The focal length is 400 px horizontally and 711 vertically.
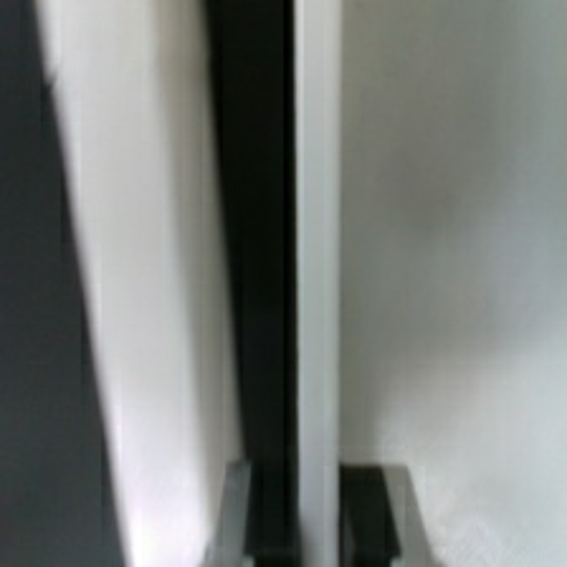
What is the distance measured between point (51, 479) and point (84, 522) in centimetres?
1.3

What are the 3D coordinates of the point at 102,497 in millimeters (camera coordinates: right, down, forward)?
(-58, 38, 126)

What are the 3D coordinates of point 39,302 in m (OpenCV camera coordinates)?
(-0.074, 0.004, 0.119)

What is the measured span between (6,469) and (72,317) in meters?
0.042

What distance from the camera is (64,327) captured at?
11.9 cm

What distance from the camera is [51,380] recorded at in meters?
0.123

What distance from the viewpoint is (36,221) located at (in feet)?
0.378

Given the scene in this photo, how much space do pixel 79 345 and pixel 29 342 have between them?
0.67 inches

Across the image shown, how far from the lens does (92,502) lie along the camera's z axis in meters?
0.127

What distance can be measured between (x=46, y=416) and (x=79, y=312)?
2.4cm

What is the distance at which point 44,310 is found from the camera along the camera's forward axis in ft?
0.392

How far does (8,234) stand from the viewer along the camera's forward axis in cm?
11.7

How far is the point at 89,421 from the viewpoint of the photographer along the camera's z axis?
0.123 meters

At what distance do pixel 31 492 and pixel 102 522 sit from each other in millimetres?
25

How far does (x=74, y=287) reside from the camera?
0.116m

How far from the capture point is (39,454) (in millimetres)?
127

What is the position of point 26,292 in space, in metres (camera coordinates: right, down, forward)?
(-0.078, 0.002, 0.119)
